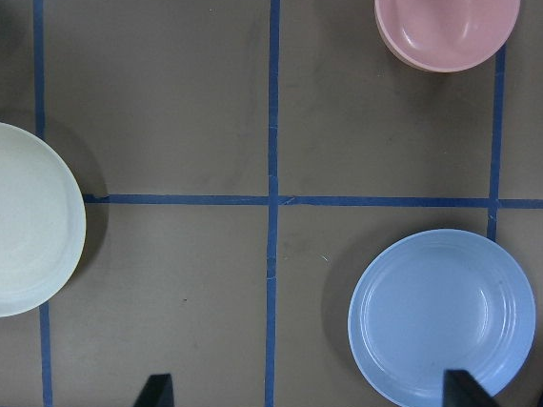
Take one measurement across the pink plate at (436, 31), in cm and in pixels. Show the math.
Actual size ≈ 12.2 cm
Edge pixels: (380, 32), (510, 32)
Size in pixels = 510 − 380 = 130 px
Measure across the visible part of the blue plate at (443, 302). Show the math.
Actual size ≈ 19.8 cm
Edge pixels: (352, 348), (531, 289)
Size in pixels = √((531 − 352)² + (348 − 289)²) = 188 px
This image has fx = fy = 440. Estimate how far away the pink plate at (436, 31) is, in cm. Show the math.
Distance = focal length × actual size ÷ size in pixels = 440 × 12.2 ÷ 130 = 41.3 cm
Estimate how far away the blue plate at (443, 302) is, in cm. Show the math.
Distance = focal length × actual size ÷ size in pixels = 440 × 19.8 ÷ 188 = 46.3 cm
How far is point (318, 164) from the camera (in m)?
0.47
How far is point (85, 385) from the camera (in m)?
0.49
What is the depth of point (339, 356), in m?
0.49
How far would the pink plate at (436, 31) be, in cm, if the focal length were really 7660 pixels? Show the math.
Distance = focal length × actual size ÷ size in pixels = 7660 × 12.2 ÷ 130 = 718.9 cm
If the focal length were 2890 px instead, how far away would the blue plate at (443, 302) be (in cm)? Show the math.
Distance = focal length × actual size ÷ size in pixels = 2890 × 19.8 ÷ 188 = 304.4 cm
